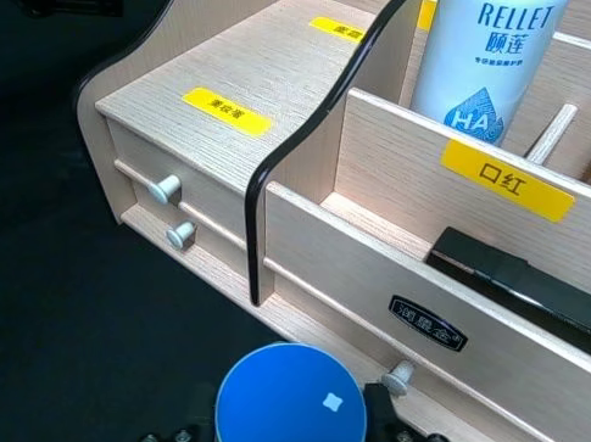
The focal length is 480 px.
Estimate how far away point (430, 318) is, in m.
0.173
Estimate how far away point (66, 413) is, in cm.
22.4
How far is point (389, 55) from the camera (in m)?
0.222
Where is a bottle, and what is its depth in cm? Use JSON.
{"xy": [498, 12], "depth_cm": 16.1}
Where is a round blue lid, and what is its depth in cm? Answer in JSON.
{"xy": [290, 406], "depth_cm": 17.1}
